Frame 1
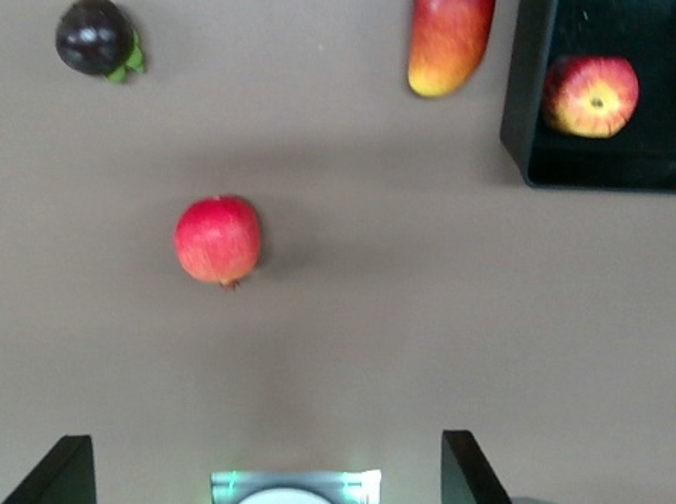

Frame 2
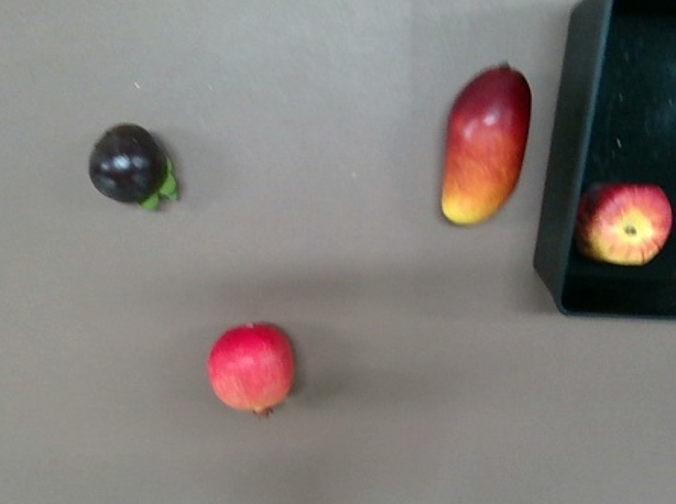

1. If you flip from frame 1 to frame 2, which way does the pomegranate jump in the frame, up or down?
down
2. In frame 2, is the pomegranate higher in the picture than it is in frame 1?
no
